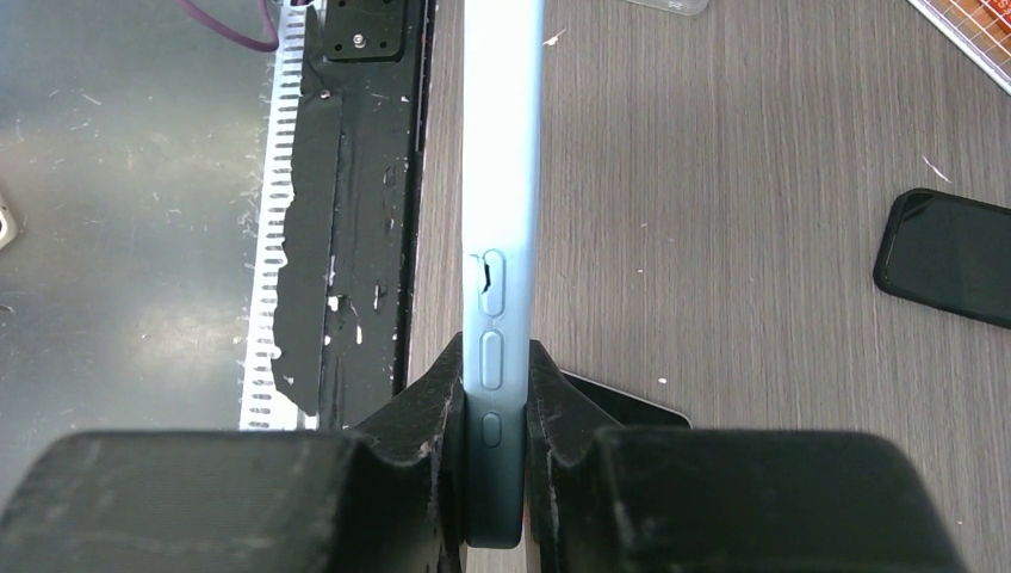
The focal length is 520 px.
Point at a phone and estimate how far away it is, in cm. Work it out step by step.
Location: (942, 267)
Edge pixels: (939, 308), (966, 199)
Span in pixels = √((966 - 939)² + (308 - 199)²) = 112 px
True span ≈ 7.7 cm
Depth = focal length · true span / span in pixels = 520 · 7.7 / 112 = 35.8 cm
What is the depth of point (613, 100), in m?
0.400
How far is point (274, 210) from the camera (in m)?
0.430
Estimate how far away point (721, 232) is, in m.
0.376
